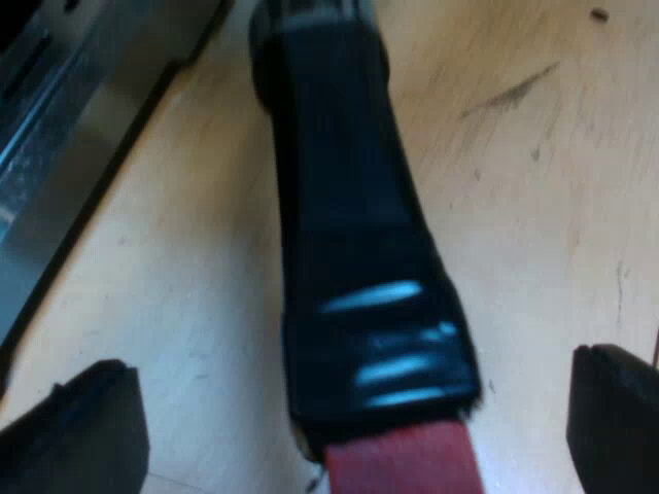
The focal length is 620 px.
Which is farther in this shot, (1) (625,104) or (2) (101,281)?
(1) (625,104)

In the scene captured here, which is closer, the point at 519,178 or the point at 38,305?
the point at 38,305

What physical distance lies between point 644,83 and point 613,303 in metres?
0.127

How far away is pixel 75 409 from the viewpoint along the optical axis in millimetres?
96

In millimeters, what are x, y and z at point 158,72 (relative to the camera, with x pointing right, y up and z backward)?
(-84, 89, -293)

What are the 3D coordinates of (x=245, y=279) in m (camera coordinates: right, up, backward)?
(-0.041, -0.007, -0.278)

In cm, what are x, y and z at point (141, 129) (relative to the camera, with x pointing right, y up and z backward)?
(-9.6, 6.6, -30.8)

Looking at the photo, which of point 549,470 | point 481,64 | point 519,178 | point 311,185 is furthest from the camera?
point 481,64

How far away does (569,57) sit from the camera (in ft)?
1.093

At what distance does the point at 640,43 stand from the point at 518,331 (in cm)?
18.3

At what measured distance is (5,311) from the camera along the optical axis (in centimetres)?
23.8

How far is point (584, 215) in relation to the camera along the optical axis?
0.294 meters

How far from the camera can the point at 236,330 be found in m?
0.268

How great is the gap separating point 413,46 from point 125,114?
0.504ft

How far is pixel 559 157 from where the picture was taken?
307 mm

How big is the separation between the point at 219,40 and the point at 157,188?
0.308 feet

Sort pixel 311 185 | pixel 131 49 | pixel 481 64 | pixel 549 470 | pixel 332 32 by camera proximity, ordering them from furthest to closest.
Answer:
pixel 481 64
pixel 131 49
pixel 549 470
pixel 332 32
pixel 311 185

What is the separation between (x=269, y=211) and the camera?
0.292 m

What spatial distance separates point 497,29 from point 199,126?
6.62 inches

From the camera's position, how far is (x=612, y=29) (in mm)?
342

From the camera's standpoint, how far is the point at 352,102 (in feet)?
0.551

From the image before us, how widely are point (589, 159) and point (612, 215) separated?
0.032 m

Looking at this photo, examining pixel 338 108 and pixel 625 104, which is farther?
pixel 625 104
